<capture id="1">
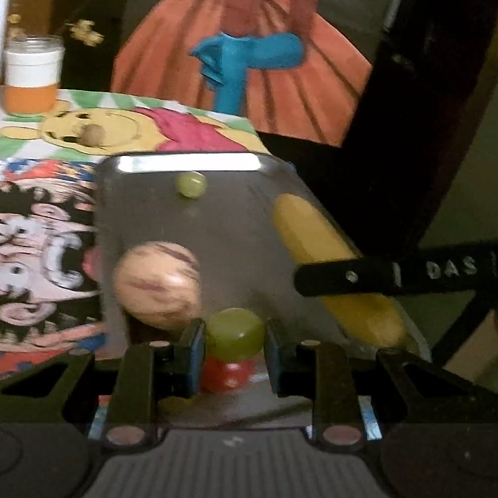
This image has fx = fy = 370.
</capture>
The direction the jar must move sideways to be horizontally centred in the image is right.
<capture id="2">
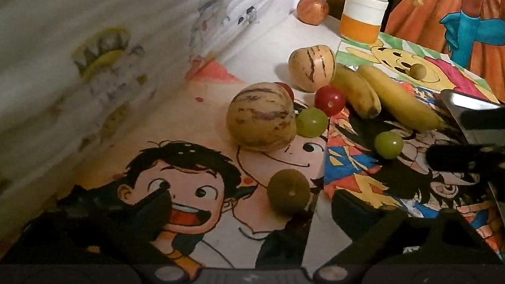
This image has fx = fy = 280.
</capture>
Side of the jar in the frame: right.
